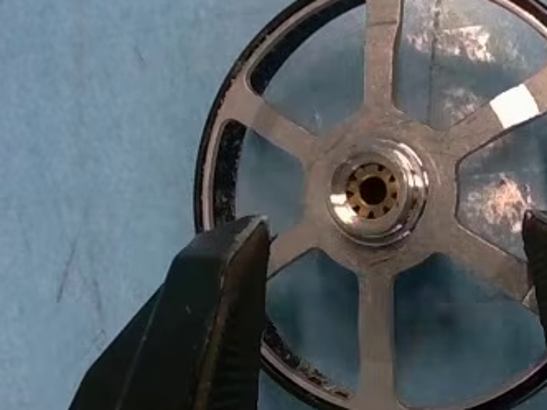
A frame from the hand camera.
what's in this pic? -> A spoked metal wheel with a dark rim sits on a worn blue surface, with dark gripper fingers at the edges of the view.
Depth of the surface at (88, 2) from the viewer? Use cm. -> 16.8 centimeters
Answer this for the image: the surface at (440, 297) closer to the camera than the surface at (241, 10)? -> yes
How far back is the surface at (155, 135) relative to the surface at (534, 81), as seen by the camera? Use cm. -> 4.1 centimeters
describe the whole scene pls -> The camera looks down at a grey metal wheel with six spokes, a shiny hub and a brass-coloured centre. It's on a scuffed blue surface, and one spoke has a white patch on it. Dark gripper fingers reach in from the lower left and the right edge.
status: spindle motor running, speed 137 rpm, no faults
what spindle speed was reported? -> 137 rpm
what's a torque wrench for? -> It tightens a fastener to a set torque so it's neither too loose nor overtightened.
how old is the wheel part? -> Can't tell its age from a photo.
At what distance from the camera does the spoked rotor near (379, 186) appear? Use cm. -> 11.4 centimeters
